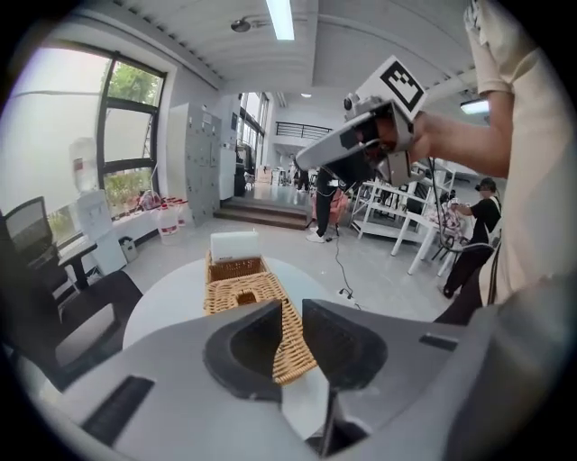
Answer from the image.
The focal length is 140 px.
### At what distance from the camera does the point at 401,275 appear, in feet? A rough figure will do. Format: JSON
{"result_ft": 5}

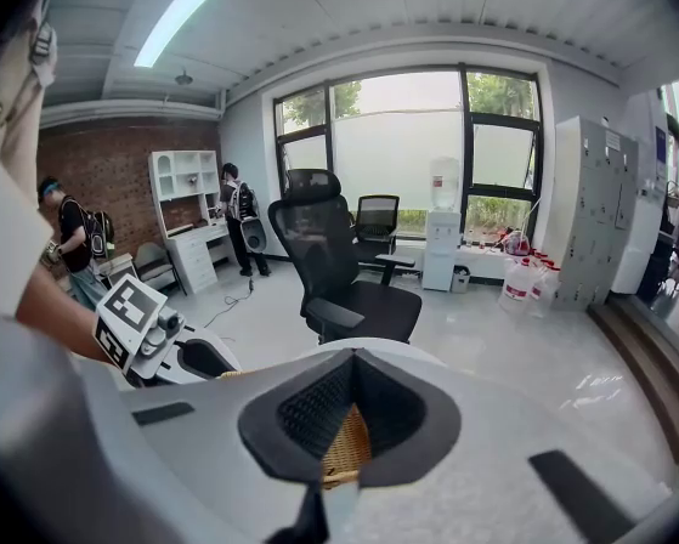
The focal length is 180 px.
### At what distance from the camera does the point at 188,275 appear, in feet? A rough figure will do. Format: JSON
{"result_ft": 7}

